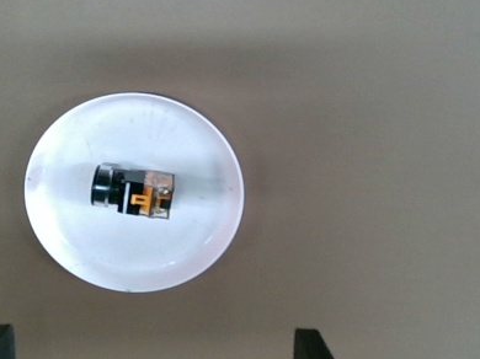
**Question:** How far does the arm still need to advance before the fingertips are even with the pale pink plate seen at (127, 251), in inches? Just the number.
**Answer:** 10.8

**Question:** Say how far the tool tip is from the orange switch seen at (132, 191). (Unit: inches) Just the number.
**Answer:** 9.1

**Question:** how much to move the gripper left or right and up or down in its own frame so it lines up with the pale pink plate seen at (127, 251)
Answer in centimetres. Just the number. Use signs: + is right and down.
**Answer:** (-4.5, 5.1)

